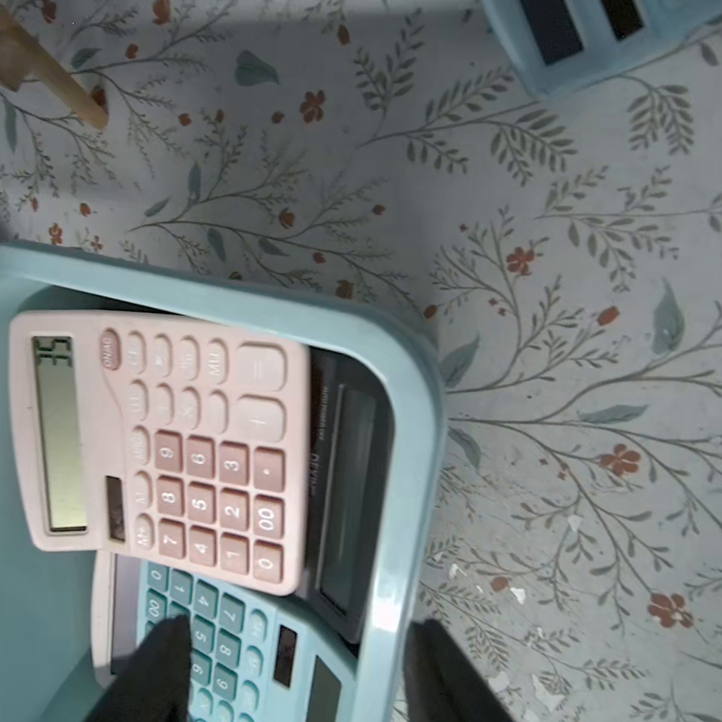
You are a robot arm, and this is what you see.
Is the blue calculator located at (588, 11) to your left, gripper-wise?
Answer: No
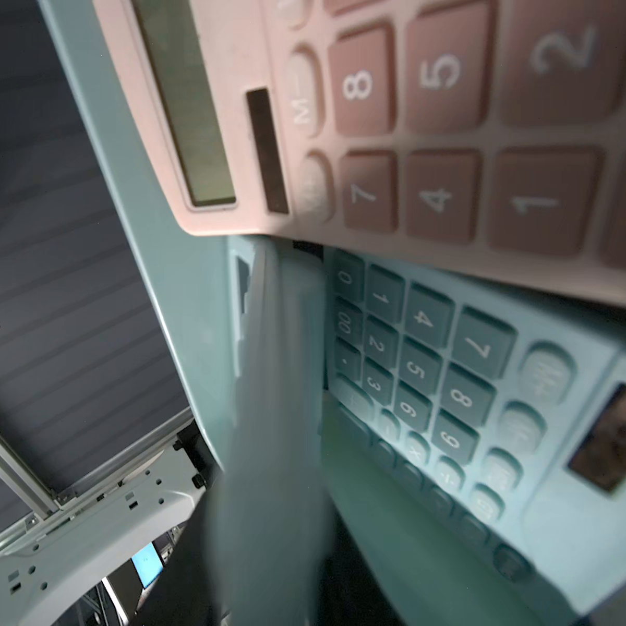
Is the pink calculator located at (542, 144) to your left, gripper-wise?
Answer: No
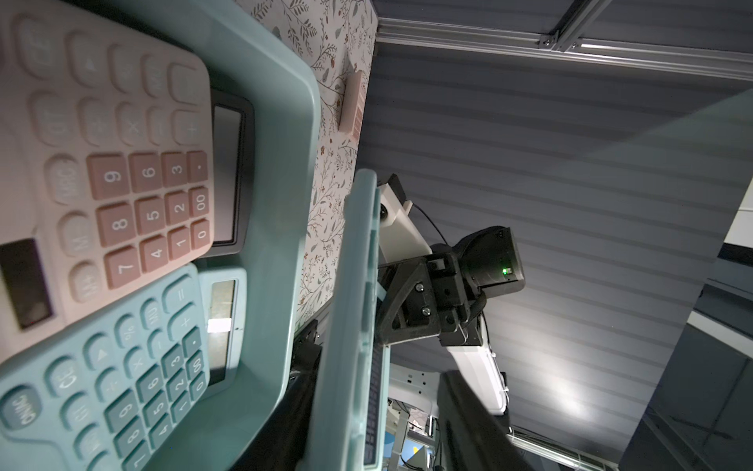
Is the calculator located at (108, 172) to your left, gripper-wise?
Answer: Yes
